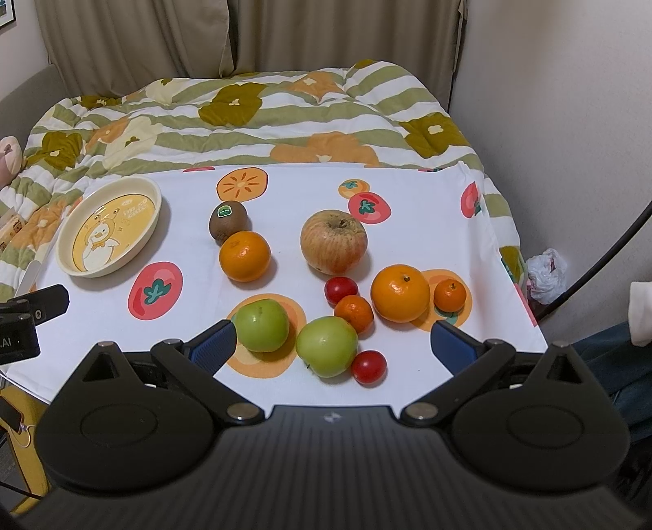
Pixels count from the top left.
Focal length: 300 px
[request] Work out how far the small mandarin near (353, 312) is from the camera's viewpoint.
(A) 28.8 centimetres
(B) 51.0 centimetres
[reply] (A) 28.8 centimetres
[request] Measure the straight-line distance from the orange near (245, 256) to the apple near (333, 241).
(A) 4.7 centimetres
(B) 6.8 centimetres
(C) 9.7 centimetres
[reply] (C) 9.7 centimetres
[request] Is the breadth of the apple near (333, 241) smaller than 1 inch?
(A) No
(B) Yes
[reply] (A) No
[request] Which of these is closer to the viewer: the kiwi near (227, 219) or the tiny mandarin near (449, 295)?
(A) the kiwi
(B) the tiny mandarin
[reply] (B) the tiny mandarin
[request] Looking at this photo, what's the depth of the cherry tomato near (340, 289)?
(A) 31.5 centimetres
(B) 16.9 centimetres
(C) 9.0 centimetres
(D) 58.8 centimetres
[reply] (A) 31.5 centimetres
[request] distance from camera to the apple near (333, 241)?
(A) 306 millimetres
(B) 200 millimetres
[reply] (A) 306 millimetres
